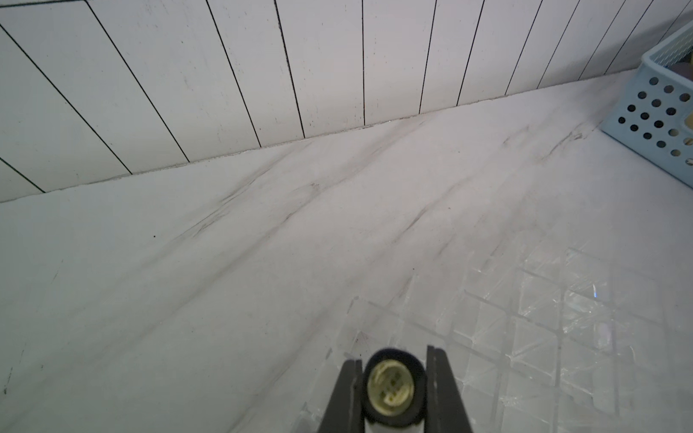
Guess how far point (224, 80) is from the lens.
roughly 28.3 centimeters
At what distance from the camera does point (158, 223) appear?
roughly 27.1 centimeters
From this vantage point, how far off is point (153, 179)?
roughly 29.8 centimeters
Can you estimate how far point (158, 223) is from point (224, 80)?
roughly 13.7 centimeters
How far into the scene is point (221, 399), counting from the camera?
roughly 19.7 centimeters
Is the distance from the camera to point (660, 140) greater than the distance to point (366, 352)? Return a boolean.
true
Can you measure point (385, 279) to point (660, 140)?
roughly 31.5 centimeters
